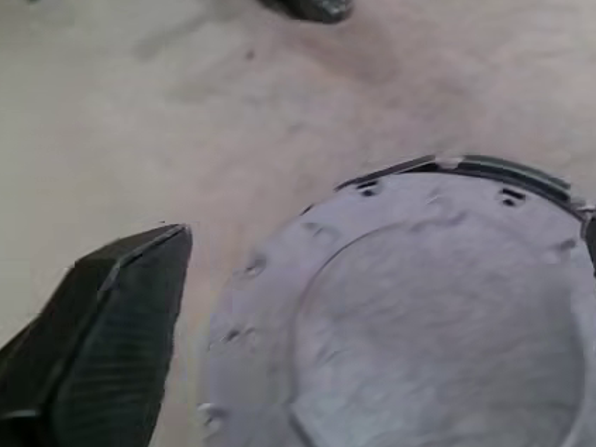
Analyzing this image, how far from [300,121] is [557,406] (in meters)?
0.127

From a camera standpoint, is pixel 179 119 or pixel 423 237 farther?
pixel 179 119

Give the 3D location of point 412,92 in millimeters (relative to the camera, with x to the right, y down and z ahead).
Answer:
(40, -46, 191)

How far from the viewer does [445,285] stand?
4.40 inches

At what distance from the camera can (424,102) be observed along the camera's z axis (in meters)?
0.188

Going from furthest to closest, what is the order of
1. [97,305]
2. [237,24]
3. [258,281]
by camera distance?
1. [237,24]
2. [258,281]
3. [97,305]

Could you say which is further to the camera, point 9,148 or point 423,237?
point 9,148

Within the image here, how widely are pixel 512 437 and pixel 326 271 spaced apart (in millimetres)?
45

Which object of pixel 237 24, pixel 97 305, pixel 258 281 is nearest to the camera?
pixel 97 305

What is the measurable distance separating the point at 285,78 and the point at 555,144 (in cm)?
9.7

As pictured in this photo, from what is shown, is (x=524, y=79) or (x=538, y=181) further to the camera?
(x=524, y=79)

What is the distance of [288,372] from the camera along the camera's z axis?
0.351ft

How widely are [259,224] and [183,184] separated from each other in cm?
3.2

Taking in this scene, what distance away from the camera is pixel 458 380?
10.1 centimetres

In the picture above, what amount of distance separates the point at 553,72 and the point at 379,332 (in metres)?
0.130

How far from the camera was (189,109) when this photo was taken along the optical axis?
0.202 meters

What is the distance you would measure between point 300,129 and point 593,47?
4.33 inches

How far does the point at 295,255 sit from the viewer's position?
112 millimetres

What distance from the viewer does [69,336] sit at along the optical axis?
0.064 meters

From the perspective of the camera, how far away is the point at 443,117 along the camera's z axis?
18.3 centimetres

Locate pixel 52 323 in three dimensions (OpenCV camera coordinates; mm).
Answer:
(-28, 12, 67)

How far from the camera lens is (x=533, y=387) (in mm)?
97

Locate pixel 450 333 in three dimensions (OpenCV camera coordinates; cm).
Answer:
(3.0, 2.1, 10.6)
